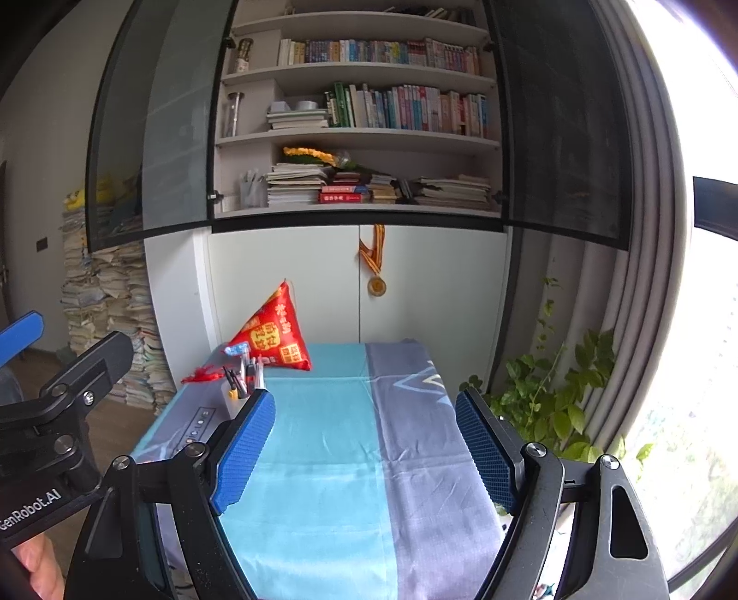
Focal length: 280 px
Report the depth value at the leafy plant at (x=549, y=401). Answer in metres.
0.594 m.
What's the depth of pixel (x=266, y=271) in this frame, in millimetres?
886 mm.
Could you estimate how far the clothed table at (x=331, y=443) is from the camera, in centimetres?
42.9 cm.
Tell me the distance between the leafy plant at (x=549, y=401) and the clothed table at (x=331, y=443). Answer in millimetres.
551 mm.
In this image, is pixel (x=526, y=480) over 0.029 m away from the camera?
Yes.
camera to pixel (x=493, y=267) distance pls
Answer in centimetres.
92.4 cm.
